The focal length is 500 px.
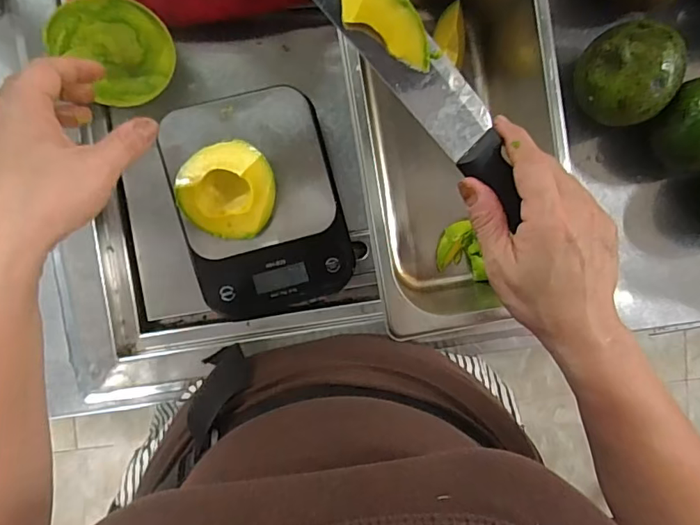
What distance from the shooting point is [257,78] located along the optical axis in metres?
0.491

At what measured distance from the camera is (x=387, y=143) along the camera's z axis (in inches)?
19.16

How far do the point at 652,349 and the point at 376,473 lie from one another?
1420 millimetres

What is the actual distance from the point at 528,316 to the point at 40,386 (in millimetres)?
283

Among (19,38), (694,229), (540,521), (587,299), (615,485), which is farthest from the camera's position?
(694,229)

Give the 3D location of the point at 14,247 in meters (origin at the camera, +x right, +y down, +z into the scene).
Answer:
(-0.164, -0.007, 0.258)

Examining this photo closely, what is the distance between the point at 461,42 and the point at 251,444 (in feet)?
1.324

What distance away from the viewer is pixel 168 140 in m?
0.449

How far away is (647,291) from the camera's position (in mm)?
494

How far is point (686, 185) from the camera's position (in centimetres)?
48.4

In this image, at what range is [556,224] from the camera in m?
0.261

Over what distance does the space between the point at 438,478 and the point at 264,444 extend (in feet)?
0.374

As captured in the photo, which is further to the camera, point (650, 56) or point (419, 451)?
point (650, 56)

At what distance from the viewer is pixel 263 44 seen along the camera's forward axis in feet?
1.594

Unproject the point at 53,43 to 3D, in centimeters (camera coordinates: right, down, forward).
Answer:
(-24.0, -17.8, 42.8)

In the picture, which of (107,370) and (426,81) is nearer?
(426,81)

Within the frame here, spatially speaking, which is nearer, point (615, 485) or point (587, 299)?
point (587, 299)

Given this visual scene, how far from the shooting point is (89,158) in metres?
0.285

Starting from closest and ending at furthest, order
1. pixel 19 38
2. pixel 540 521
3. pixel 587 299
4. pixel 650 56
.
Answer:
1. pixel 540 521
2. pixel 587 299
3. pixel 650 56
4. pixel 19 38

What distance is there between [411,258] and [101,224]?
28.9cm

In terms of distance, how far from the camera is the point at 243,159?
0.409m

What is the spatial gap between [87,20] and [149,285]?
0.235 m

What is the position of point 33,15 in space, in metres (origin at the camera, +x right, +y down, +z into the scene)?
(-0.262, -0.206, 0.440)
